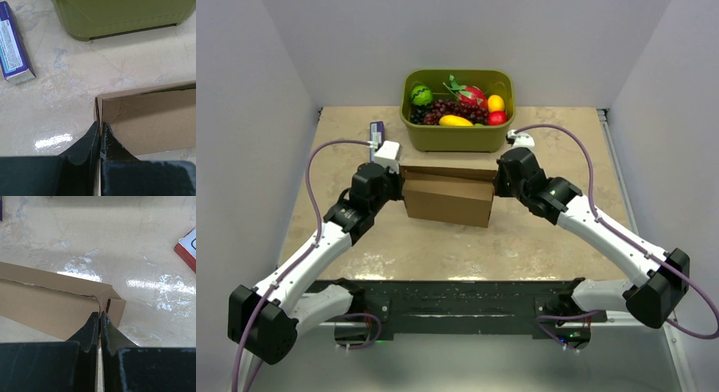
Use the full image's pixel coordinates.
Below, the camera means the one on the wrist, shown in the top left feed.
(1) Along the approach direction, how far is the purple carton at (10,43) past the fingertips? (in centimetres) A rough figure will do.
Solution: roughly 22 cm
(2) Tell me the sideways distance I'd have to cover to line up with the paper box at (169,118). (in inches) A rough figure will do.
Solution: 3 in to the right
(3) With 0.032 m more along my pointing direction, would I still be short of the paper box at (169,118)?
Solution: no
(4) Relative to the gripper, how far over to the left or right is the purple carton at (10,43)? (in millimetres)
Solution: 197 mm to the left
